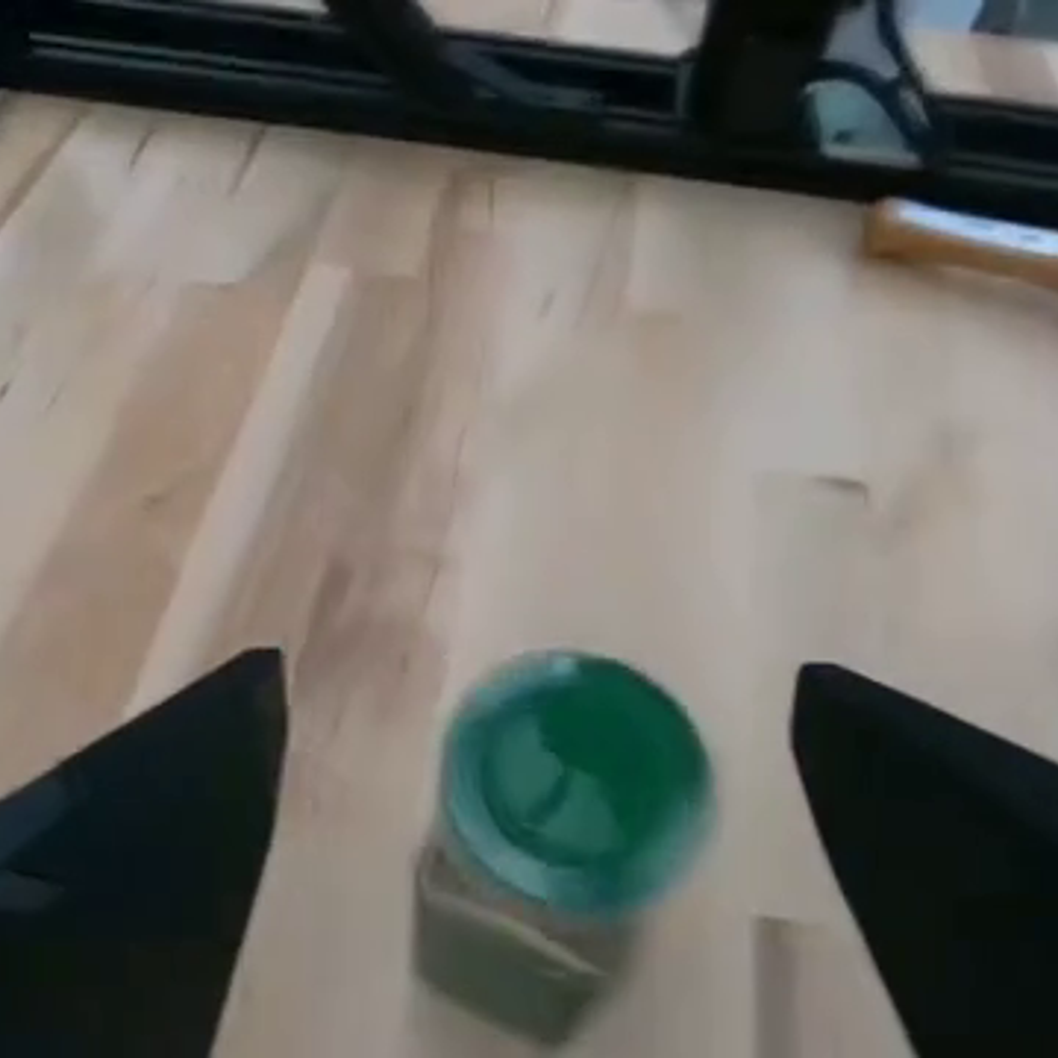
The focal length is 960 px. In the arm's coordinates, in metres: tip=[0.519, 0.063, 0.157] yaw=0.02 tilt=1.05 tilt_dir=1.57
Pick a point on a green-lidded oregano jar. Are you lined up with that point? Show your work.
Green-lidded oregano jar: pixel (553, 833)
Going straight down, the gripper lands at: (514, 863)
Error right in the picture ~ 0.006 m
Error up in the picture ~ 0.005 m
Picture right, in the arm's axes = (cos(yaw), sin(yaw)) = (cos(0.02), sin(0.02)) = (1.000, 0.020)
Picture up, in the arm's axes = (-sin(yaw), cos(yaw)) = (-0.020, 1.000)
Move = error right * picture right + error up * picture up = 0.006 * (1.000, 0.020) + 0.005 * (-0.020, 1.000) = (0.006, 0.005) m
Target = tip + move = (0.519, 0.063) + (0.006, 0.005) = (0.525, 0.068) m
Length of the move = sqrt(0.006**2 + 0.005**2) = 0.008 m
Lined up (within 0.02 m)? 0.008 < 0.02, so yes
